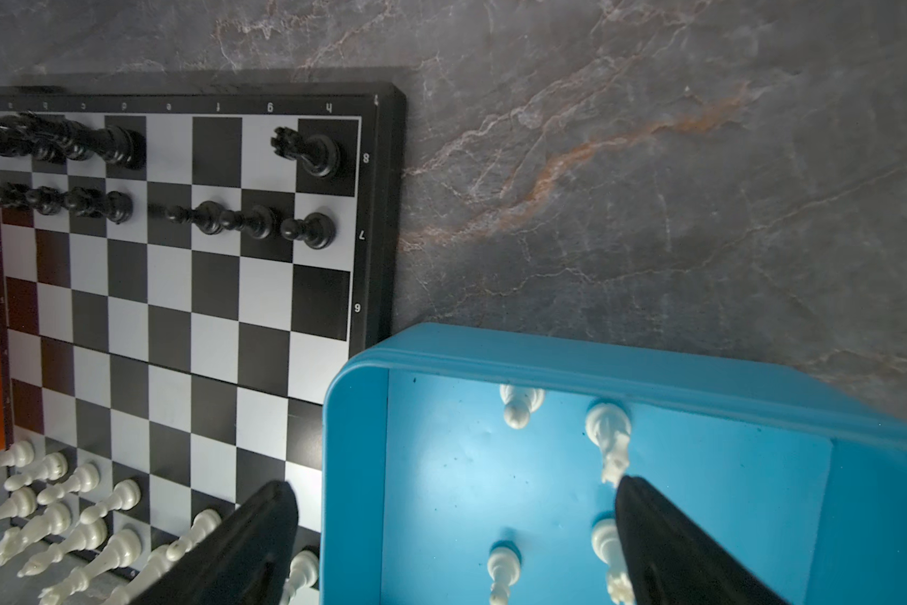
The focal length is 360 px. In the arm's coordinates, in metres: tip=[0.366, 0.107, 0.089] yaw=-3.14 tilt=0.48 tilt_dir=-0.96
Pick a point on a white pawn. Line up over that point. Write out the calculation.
White pawn: pixel (120, 553)
Where the gripper would land: (498, 394)
Gap right in the picture ≈ -0.220 m
Gap up in the picture ≈ -0.103 m
Picture right, in the arm's axes = (cos(yaw), sin(yaw)) = (cos(-3.14), sin(-3.14)) = (-1.000, -0.002)
Picture up, in the arm's axes = (-sin(yaw), cos(yaw)) = (0.002, -1.000)
Move = gap right × picture right + gap up × picture up = -0.220 × (-1.000, -0.002) + (-0.103) × (0.002, -1.000) = (0.220, 0.103) m
Target = tip + move = (0.366, 0.107) + (0.220, 0.103) = (0.586, 0.210) m
Length of the move = √(0.220² + 0.103²) = 0.243 m
Lined up before the move (within 0.02 m)? 0.243 ≥ 0.02, so no
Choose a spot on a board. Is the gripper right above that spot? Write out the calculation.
Board: pixel (178, 338)
Where the gripper would land: (498, 394)
Gap right in the picture ≈ -0.175 m
Gap up in the picture ≈ 0.019 m
Picture right, in the arm's axes = (cos(yaw), sin(yaw)) = (cos(-3.14), sin(-3.14)) = (-1.000, -0.002)
Picture up, in the arm's axes = (-sin(yaw), cos(yaw)) = (0.002, -1.000)
Move = gap right × picture right + gap up × picture up = -0.175 × (-1.000, -0.002) + 0.019 × (0.002, -1.000) = (0.175, -0.019) m
Target = tip + move = (0.366, 0.107) + (0.175, -0.019) = (0.541, 0.088) m
Length of the move = √(0.175² + (-0.019)²) = 0.176 m
Lined up (within 0.02 m)? 0.176 ≥ 0.02, so no
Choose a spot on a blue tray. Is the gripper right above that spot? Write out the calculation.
Blue tray: pixel (838, 499)
Where the gripper would land: (498, 394)
Gap right in the picture ≈ 0.126 m
Gap up in the picture ≈ -0.023 m
Picture right, in the arm's axes = (cos(yaw), sin(yaw)) = (cos(-3.14), sin(-3.14)) = (-1.000, -0.002)
Picture up, in the arm's axes = (-sin(yaw), cos(yaw)) = (0.002, -1.000)
Move = gap right × picture right + gap up × picture up = 0.126 × (-1.000, -0.002) + (-0.023) × (0.002, -1.000) = (-0.126, 0.023) m
Target = tip + move = (0.366, 0.107) + (-0.126, 0.023) = (0.240, 0.130) m
Length of the move = √((-0.126)² + 0.023²) = 0.128 m
Lined up (within 0.02 m)? 0.128 ≥ 0.02, so no
